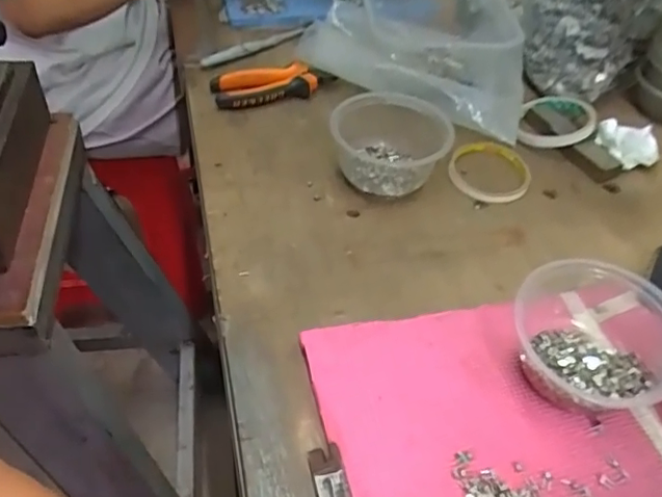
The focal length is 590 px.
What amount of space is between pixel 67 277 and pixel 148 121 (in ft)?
1.322

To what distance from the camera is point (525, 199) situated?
60.3 centimetres

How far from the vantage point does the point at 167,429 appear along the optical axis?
117.9 centimetres

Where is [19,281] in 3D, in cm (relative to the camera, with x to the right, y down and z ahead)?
(-28.3, 3.0, 52.4)

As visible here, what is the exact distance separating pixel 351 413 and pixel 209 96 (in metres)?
0.412

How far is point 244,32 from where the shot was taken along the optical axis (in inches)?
29.86

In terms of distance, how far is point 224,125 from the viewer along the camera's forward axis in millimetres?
644

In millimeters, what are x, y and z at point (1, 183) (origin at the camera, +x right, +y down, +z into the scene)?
(-337, -66, 591)

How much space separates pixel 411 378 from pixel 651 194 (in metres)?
0.365

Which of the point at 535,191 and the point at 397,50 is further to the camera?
the point at 397,50

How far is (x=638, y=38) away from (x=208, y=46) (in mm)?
490

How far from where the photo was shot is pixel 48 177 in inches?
25.04

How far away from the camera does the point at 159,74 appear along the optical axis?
2.969ft

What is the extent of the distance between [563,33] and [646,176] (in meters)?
0.186

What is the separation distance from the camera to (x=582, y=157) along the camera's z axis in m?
0.641

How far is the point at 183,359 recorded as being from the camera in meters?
1.021

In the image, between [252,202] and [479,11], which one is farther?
[479,11]

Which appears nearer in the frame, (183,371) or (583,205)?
(583,205)

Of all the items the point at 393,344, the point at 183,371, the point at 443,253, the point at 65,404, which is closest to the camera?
the point at 393,344

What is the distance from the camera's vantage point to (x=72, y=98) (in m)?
0.873

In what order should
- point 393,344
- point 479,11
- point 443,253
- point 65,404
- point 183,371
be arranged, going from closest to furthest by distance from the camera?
point 393,344 < point 443,253 < point 65,404 < point 479,11 < point 183,371

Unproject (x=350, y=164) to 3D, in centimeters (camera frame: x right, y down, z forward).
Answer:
(1.9, -8.4, 59.4)

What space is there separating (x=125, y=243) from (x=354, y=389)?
21.22 inches
